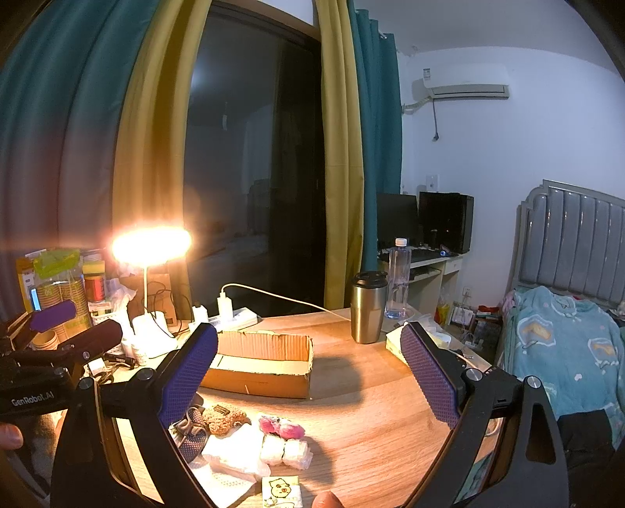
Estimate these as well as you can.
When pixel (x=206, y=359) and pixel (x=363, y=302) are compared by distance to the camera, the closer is pixel (x=206, y=359).
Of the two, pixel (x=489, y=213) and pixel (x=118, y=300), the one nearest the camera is pixel (x=118, y=300).
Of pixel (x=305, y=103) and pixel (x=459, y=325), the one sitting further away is pixel (x=459, y=325).
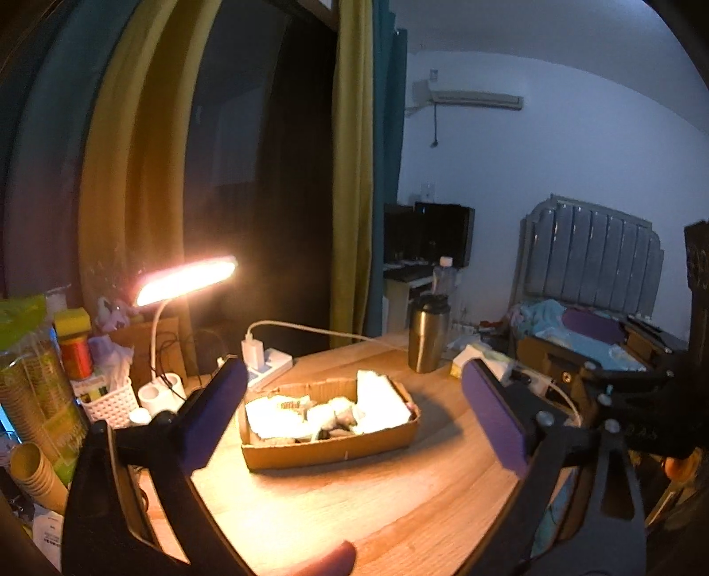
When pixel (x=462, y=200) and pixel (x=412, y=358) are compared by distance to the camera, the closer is pixel (x=412, y=358).
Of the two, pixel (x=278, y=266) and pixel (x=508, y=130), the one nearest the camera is pixel (x=278, y=266).
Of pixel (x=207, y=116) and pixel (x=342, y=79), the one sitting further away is pixel (x=342, y=79).
